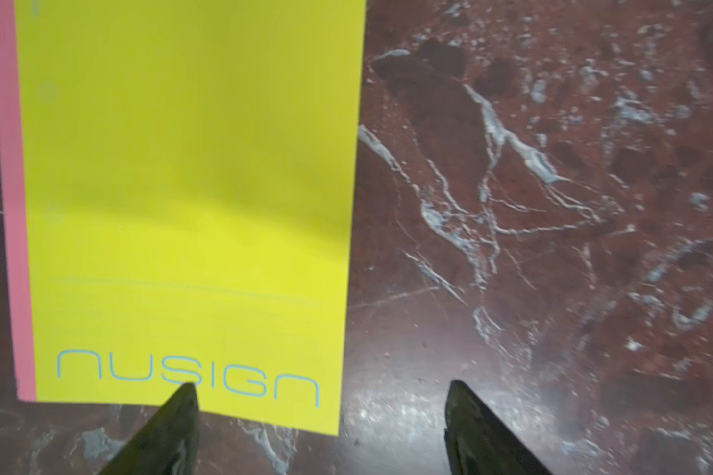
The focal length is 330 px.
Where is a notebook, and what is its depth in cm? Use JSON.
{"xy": [182, 144], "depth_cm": 14.3}
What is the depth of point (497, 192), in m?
0.145
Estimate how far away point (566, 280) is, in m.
0.150
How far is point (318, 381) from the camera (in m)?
0.155
